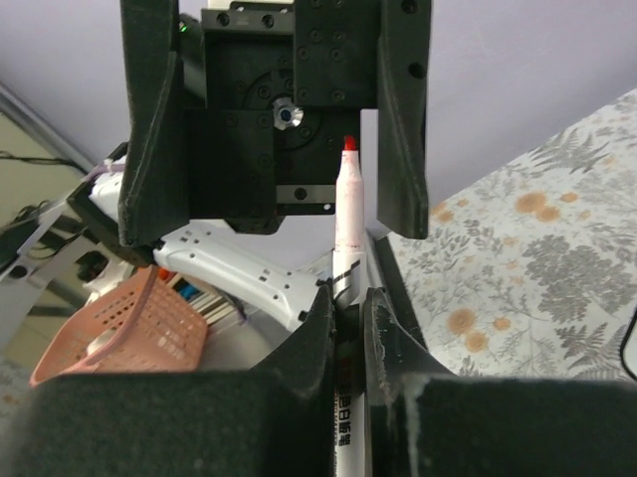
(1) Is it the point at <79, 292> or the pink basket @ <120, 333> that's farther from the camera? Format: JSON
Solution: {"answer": "point at <79, 292>"}
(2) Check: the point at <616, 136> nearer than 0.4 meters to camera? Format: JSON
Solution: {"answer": false}
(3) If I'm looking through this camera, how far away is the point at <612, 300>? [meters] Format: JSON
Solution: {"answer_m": 0.45}
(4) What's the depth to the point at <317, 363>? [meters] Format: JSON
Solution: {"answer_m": 0.08}
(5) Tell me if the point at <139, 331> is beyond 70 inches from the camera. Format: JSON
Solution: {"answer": false}
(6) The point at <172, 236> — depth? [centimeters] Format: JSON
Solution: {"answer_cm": 52}
